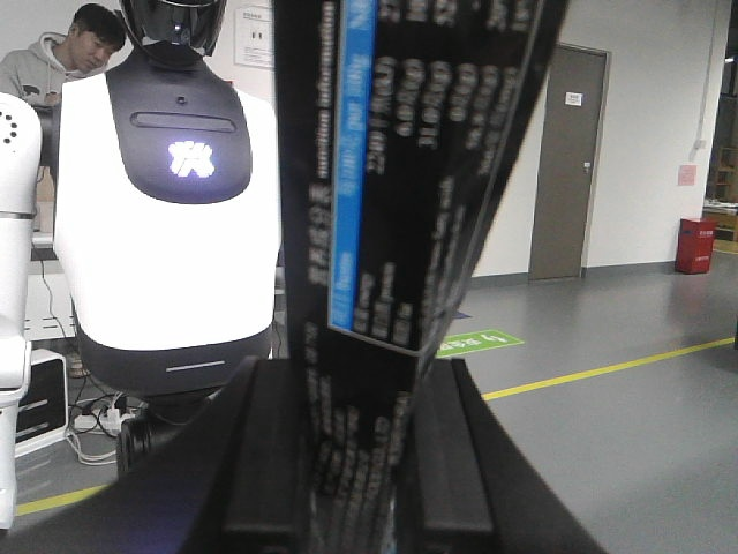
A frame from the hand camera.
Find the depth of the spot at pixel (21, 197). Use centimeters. 71.7 centimeters
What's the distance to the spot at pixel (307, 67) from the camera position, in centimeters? 6.1 centimeters
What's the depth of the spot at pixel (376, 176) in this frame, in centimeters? 6.4 centimeters
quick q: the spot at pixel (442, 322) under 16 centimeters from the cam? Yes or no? yes
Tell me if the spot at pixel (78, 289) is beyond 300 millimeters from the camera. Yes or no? yes
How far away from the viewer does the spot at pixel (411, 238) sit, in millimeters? 66 millimeters
